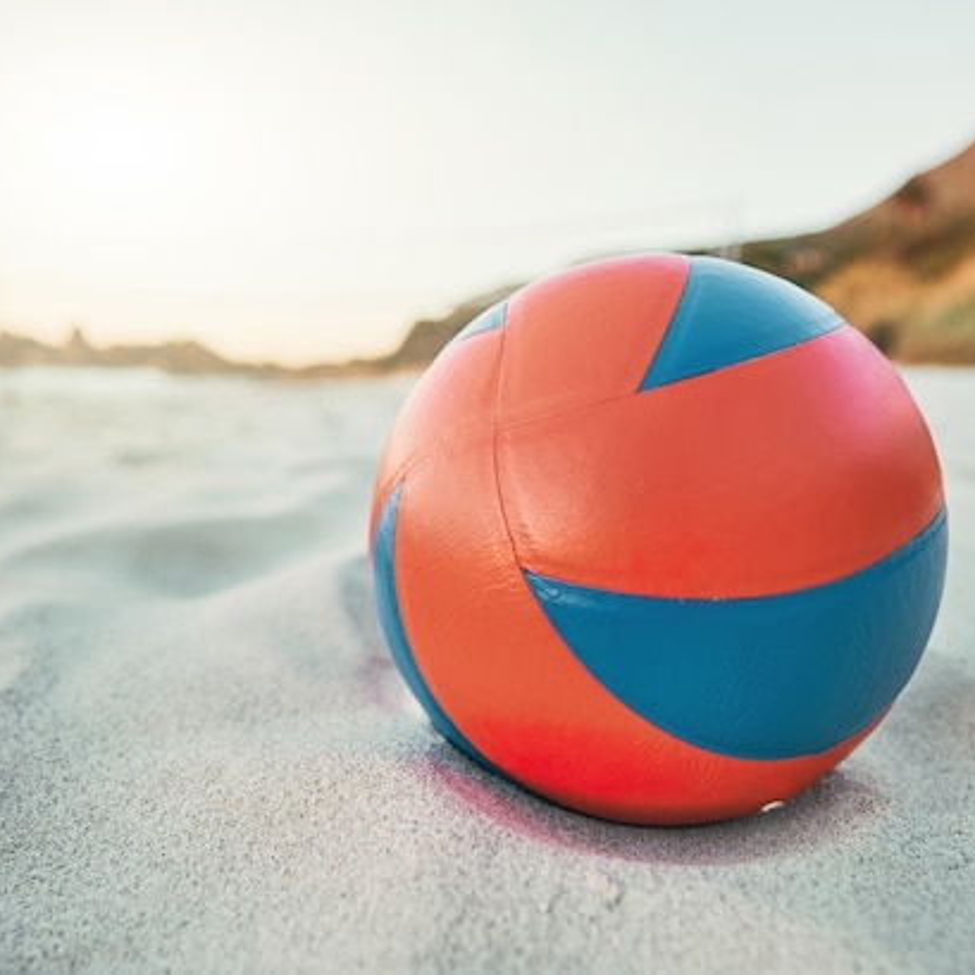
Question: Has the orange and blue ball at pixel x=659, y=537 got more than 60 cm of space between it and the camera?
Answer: No.

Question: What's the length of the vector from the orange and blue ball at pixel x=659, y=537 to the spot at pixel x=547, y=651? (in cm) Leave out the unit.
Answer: 5.8

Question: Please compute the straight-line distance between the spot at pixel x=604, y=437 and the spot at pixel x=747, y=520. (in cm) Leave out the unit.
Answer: 5.8

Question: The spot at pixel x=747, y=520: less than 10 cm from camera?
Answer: No.

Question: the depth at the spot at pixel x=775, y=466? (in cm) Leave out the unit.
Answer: 33.1

